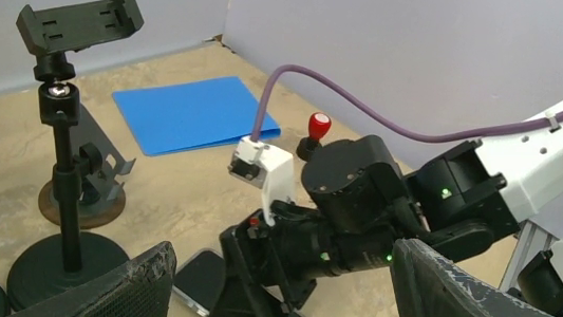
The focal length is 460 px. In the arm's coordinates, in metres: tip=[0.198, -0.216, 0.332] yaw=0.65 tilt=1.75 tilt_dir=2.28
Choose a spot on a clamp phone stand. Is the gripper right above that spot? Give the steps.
Clamp phone stand: pixel (74, 256)
Going straight down, the gripper lands: below the image
Gap right in the image: about -0.150 m
Gap up in the image: about 0.194 m
Image right, in the arm's axes = (cos(yaw), sin(yaw)) = (cos(0.65), sin(0.65)) = (0.796, 0.605)
Image up, in the arm's axes = (-sin(yaw), cos(yaw)) = (-0.605, 0.796)
Move = gap right * image right + gap up * image up = -0.150 * (0.796, 0.605) + 0.194 * (-0.605, 0.796) = (-0.237, 0.064) m
Target = tip + move = (0.198, -0.216) + (-0.237, 0.064) = (-0.039, -0.152) m
Distance to move = sqrt((-0.237)^2 + 0.064^2) = 0.245 m
Lined up (within 0.02 m)? 0.245 >= 0.02, so no
